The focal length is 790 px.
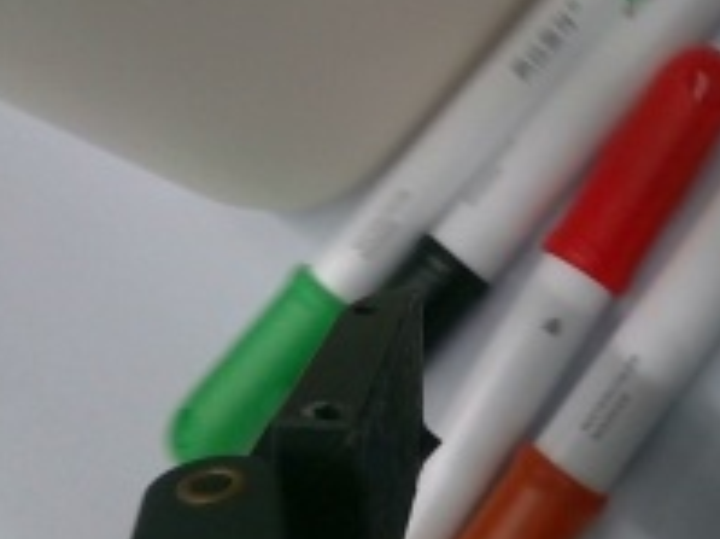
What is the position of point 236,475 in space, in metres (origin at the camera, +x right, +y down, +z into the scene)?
(-0.010, 0.018, 0.073)

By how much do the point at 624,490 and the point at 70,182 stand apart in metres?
0.162

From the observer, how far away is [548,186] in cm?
14.7

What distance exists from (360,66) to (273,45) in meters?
0.019

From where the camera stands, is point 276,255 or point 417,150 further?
point 276,255

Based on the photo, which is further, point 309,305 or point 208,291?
point 208,291

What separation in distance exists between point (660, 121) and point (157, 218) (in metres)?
0.124

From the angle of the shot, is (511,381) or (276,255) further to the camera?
(276,255)

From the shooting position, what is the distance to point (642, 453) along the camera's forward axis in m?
0.132

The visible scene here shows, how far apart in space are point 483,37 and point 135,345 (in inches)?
4.23

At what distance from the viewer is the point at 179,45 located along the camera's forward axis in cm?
12.0

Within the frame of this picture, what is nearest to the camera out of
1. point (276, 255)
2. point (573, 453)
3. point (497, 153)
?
point (573, 453)

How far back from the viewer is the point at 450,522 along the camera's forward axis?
13.7cm

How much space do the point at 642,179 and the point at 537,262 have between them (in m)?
0.027

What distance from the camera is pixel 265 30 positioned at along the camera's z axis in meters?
0.125

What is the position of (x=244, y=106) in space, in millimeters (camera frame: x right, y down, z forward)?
(-18, -27, 137)

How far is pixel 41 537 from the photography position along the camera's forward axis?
195 millimetres

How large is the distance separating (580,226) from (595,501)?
1.88 inches

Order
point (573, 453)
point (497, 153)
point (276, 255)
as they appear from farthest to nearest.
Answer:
point (276, 255) > point (497, 153) > point (573, 453)

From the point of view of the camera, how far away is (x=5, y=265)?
0.226 meters

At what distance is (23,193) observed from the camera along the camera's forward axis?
0.755 feet

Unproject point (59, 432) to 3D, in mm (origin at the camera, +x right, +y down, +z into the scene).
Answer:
(-69, 39, 201)

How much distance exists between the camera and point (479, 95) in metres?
0.154
